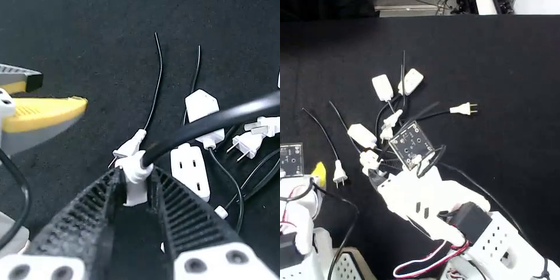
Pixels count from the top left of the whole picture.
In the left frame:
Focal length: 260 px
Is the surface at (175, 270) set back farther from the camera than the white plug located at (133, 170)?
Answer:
no
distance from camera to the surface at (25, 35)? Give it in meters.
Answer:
0.375
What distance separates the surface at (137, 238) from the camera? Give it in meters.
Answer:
0.225
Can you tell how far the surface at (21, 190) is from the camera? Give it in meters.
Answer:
0.266
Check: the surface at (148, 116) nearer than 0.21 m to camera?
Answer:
no
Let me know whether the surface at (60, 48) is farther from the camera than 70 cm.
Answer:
no
